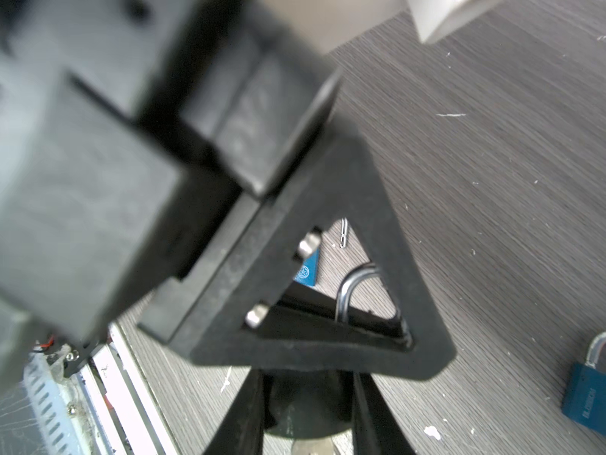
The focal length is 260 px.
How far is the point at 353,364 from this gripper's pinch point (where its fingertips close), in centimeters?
2.7

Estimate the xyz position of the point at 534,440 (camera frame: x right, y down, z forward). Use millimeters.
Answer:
(162, 138, 172)

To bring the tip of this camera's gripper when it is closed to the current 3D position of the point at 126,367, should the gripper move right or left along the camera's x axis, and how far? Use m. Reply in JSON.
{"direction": "left", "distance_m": 0.185}

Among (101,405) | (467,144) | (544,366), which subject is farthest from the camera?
(101,405)

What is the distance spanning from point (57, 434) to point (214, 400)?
188 mm

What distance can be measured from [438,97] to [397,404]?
0.815 feet

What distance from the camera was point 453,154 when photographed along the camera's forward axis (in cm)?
21.8

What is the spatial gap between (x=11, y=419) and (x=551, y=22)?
0.658 m

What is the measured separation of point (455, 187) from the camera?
8.40 inches

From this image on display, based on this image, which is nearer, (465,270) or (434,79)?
(465,270)

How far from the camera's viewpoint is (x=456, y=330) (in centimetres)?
19.5

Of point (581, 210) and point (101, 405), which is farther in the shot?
point (101, 405)

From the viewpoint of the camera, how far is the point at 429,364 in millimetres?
80

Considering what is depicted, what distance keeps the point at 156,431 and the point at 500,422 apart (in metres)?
0.297

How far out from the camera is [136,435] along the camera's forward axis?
0.251 metres

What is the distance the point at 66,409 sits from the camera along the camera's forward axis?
27.3 centimetres

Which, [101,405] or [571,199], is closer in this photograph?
[571,199]

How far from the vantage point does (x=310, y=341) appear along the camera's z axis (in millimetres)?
70

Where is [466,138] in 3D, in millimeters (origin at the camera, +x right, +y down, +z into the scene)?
(142, -72, 218)

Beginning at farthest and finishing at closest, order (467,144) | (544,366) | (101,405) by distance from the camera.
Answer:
1. (101,405)
2. (467,144)
3. (544,366)

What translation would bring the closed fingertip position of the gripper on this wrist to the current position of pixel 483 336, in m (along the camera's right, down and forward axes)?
(0.137, 0.026, 0.097)

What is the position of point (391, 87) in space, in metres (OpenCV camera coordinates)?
(0.085, -0.126, 0.243)

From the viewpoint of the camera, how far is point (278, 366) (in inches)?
2.78

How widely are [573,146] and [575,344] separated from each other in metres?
0.140

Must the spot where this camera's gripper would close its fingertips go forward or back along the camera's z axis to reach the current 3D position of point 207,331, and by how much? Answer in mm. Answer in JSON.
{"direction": "back", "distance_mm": 34}

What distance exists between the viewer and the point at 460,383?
18.9 centimetres
